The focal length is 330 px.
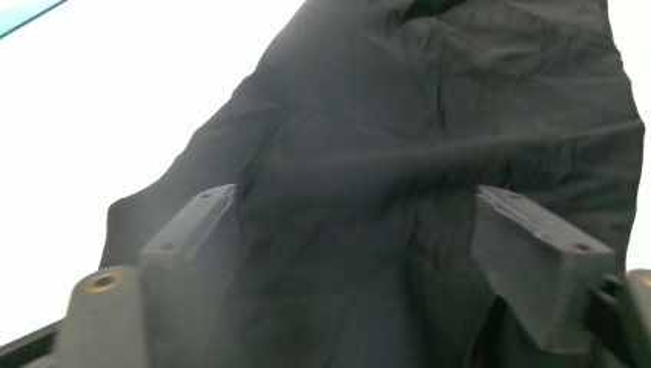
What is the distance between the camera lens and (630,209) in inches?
5.75

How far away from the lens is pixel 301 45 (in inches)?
9.27

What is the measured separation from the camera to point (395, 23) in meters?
0.23

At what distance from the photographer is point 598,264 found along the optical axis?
0.07m

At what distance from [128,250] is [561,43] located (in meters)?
0.28

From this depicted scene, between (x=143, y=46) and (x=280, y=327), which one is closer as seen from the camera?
(x=280, y=327)

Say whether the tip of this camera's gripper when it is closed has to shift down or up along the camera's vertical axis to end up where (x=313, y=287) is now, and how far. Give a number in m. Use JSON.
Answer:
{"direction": "down", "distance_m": 0.038}

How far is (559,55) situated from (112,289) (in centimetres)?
25.3

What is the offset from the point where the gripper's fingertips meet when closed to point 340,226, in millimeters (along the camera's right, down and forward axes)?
(-1, 13, 56)

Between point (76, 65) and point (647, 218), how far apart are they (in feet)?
1.23

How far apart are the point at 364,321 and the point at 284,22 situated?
226 mm

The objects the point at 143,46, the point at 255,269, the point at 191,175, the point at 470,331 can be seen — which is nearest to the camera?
the point at 470,331

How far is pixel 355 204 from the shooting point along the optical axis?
17.2 cm

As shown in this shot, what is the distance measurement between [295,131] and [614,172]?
0.537 ft

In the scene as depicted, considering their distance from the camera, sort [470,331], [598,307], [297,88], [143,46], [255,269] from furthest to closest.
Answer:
[143,46]
[297,88]
[255,269]
[470,331]
[598,307]

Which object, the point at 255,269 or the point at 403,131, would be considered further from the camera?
the point at 403,131

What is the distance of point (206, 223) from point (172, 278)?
0.058ft

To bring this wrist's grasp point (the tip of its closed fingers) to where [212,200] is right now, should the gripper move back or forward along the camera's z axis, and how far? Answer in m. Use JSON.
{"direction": "back", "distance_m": 0.023}

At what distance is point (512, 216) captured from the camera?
0.08m

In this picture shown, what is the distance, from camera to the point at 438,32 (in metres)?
0.23

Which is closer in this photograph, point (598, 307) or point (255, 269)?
point (598, 307)

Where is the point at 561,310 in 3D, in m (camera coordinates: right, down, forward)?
(0.048, 0.026, 0.067)

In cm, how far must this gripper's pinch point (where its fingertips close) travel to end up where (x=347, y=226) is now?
5.6

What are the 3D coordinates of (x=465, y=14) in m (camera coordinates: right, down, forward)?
(0.101, -0.121, 0.235)

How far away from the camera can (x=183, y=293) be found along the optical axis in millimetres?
62

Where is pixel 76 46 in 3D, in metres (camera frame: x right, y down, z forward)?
(-0.208, -0.116, 0.276)

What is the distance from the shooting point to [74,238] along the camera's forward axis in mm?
170
